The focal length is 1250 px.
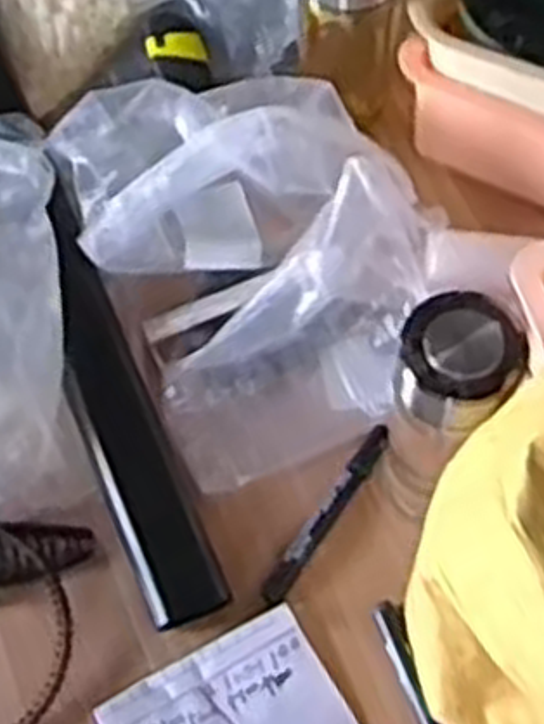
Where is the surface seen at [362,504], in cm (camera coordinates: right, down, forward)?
(5.7, 8.9, 78.1)

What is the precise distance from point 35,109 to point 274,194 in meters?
0.196

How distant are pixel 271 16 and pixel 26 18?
0.180m

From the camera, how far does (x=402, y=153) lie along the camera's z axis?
93.9 cm

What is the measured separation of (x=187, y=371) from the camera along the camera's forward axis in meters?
0.787

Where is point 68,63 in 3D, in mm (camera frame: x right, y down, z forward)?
(-147, -216, 908)

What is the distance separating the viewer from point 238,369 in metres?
0.815

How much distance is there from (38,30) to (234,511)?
15.14 inches

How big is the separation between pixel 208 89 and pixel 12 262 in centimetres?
21.1

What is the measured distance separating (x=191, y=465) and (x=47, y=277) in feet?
0.482

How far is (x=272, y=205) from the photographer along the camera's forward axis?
2.807 feet

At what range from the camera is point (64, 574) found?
758 millimetres

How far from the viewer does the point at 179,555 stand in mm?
756

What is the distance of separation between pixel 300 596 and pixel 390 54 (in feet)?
1.226

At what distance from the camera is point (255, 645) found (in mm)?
740

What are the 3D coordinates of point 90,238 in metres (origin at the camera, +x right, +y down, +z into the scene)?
(-0.114, -0.078, 0.794)

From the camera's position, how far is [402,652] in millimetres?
731

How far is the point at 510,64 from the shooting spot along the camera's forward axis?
794 millimetres
